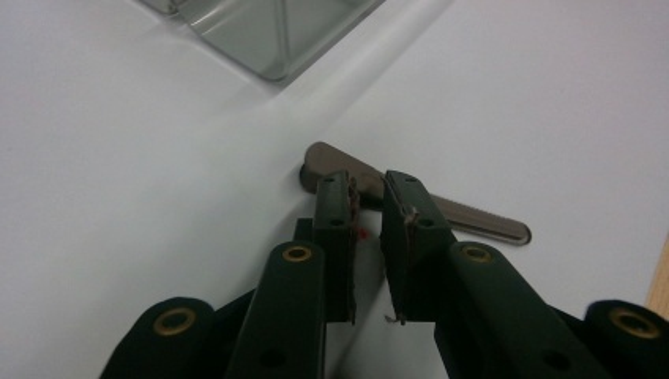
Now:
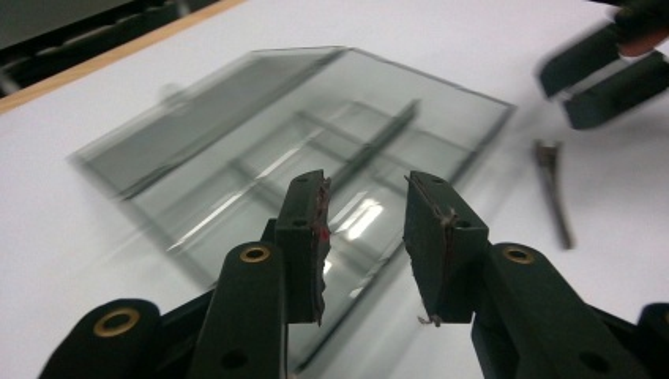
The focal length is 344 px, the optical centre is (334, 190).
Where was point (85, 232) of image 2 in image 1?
out of view
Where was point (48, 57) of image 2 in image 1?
out of view
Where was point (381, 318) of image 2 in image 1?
[363, 40]
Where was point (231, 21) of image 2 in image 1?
out of view
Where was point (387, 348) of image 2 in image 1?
[370, 63]
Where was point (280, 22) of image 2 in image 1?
out of view
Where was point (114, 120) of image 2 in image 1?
out of view
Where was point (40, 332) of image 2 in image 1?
out of view
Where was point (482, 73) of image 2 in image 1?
out of view
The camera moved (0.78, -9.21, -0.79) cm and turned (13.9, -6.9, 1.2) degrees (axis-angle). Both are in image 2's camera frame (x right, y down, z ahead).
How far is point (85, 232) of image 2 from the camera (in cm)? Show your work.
Same point in image 1: out of view, so can't triangulate
Depth ~ 21.4 cm
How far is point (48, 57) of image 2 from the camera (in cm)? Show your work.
Same point in image 1: out of view, so can't triangulate
Depth ~ 162.6 cm
